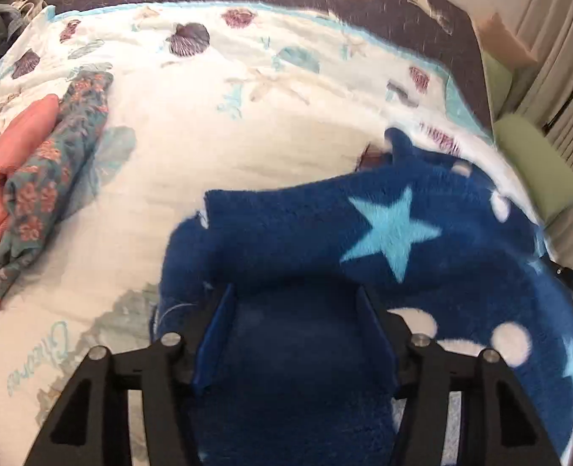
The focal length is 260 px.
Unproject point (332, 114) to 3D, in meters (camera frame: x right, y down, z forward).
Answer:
(0.049, -0.129, 0.262)

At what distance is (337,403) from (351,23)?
0.829m

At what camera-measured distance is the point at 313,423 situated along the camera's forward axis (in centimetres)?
7.6

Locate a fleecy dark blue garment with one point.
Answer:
(389, 246)

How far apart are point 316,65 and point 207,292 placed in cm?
53.4

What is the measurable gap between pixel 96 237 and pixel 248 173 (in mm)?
110

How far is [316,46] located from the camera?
1.574 feet

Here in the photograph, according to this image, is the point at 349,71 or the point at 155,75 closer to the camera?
the point at 155,75

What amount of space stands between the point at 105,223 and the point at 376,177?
6.17 inches

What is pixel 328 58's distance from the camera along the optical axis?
0.483 m

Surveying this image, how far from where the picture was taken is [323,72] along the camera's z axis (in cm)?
47.0

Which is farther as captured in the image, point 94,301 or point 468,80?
point 468,80

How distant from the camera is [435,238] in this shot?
0.411ft

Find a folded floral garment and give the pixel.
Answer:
(47, 178)

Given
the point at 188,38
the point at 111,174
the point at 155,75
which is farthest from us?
the point at 188,38

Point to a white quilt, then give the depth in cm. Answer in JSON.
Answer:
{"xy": [241, 136], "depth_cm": 20.4}

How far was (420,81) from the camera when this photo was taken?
604 millimetres

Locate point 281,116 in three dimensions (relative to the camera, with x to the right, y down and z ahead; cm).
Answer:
(-0.6, -11.1, 23.5)

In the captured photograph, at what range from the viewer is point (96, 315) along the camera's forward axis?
101 millimetres

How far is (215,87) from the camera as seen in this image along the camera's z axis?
253 mm
